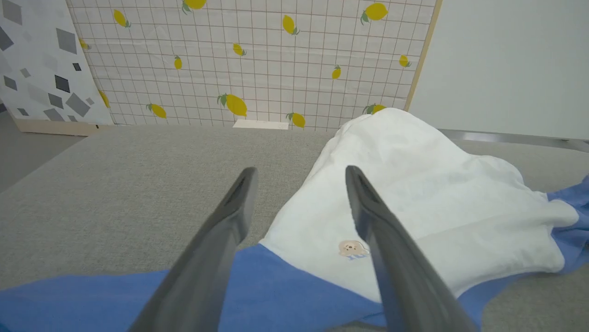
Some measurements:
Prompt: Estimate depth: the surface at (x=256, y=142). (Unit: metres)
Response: Estimated at 0.381 m.

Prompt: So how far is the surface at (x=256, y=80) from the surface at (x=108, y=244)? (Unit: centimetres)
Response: Around 75.3 cm, point to point.

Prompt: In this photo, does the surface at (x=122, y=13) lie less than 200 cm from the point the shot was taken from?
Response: yes

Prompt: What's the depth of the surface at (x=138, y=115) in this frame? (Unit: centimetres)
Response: Roughly 97.1 cm from the viewpoint.

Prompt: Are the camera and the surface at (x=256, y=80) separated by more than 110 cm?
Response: no

